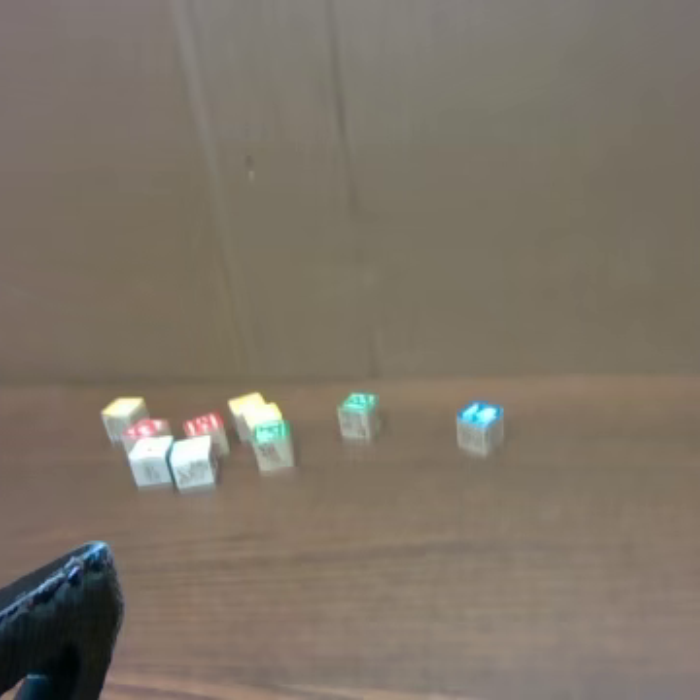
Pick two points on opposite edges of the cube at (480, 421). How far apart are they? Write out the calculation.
Actual span ≈ 4.3 cm
Edge pixels: (480, 403), (480, 455)
Span in pixels = 455 - 403 = 52 px
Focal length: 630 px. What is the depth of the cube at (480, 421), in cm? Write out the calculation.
Distance = focal length × actual span / span in pixels = 630 × 4.3 / 52 = 52.1 cm
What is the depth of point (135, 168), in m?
0.635
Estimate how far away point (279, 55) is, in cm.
56.7
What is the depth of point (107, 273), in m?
0.690
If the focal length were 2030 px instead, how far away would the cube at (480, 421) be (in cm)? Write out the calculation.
Distance = focal length × actual span / span in pixels = 2030 × 4.3 / 52 = 167.9 cm
